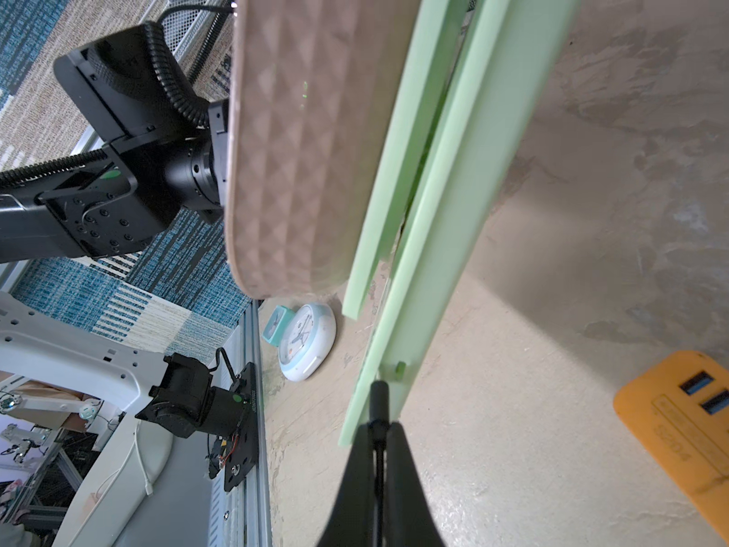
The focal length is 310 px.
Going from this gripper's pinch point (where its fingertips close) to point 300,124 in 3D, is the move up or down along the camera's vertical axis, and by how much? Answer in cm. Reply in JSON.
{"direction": "up", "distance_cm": 8.6}

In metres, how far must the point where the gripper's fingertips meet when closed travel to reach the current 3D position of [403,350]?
0.030

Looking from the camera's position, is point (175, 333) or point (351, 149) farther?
point (175, 333)

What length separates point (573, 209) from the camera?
10.19 inches

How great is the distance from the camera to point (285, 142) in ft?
0.270

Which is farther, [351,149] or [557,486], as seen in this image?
[557,486]

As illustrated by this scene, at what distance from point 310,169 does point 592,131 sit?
1.054 ft

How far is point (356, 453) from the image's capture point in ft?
0.267

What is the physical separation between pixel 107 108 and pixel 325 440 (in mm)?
347

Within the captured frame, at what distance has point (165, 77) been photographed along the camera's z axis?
0.225 meters

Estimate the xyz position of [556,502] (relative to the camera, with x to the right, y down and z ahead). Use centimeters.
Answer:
(11.8, 13.0, 18.1)

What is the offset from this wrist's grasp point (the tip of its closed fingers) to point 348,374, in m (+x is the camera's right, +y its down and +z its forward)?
(-0.025, 0.066, 0.290)

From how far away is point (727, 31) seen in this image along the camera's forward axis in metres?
0.229

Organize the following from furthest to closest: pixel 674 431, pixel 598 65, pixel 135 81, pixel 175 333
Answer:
pixel 175 333
pixel 598 65
pixel 135 81
pixel 674 431

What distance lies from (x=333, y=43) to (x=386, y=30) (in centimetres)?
1.3

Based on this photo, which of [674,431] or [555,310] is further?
[555,310]

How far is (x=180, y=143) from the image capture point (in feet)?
0.810

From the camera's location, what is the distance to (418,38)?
0.072 meters

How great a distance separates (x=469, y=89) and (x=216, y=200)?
22.8 centimetres

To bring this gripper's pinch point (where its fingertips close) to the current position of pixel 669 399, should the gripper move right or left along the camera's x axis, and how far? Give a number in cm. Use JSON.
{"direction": "right", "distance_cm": 14.4}

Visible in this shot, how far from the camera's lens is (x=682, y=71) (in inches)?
9.53

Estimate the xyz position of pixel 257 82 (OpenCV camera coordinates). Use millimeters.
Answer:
(-26, -43, 76)

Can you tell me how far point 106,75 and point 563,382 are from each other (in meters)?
0.363

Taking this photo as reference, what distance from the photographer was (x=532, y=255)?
268 mm

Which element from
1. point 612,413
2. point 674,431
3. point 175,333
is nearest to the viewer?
point 674,431

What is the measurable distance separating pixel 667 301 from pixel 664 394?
6.9cm

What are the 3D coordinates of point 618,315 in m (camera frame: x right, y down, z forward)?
(0.174, 0.027, 0.199)
